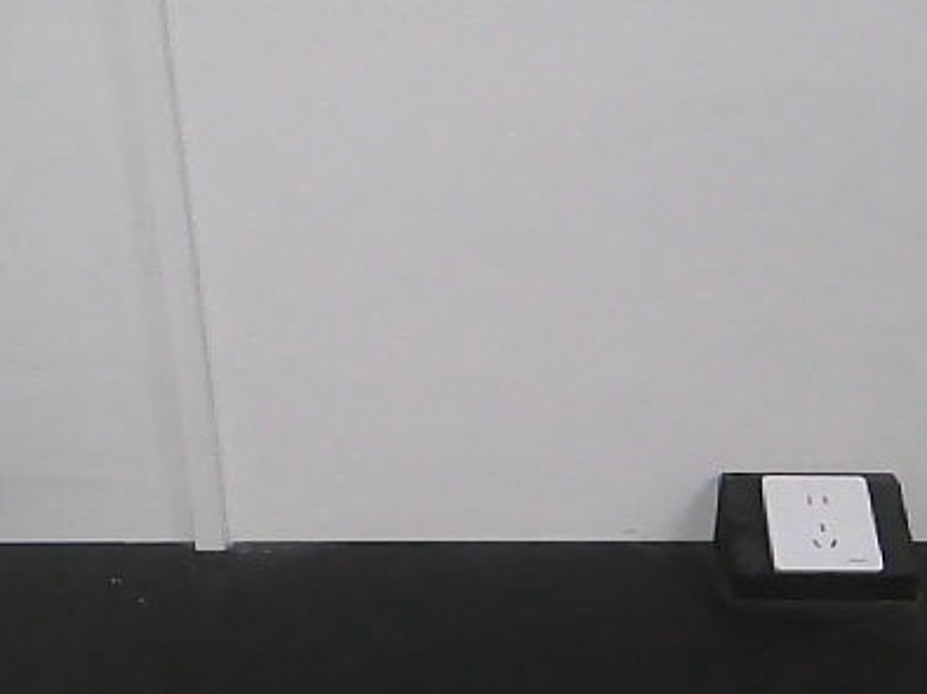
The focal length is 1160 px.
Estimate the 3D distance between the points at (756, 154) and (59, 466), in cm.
62.6
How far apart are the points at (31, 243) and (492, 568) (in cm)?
44.9
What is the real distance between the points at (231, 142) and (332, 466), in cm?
27.8
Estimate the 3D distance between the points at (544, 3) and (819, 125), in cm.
22.3
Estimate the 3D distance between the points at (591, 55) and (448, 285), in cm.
20.5
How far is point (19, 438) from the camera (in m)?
0.98
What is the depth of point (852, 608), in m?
0.92
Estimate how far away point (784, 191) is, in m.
0.88
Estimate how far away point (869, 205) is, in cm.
88.5
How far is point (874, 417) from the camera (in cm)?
96.0
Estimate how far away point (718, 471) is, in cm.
97.4
